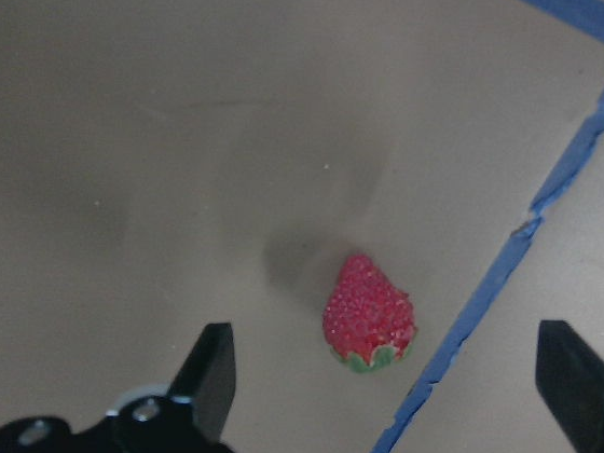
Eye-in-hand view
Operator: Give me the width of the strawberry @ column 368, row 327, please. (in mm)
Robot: 30
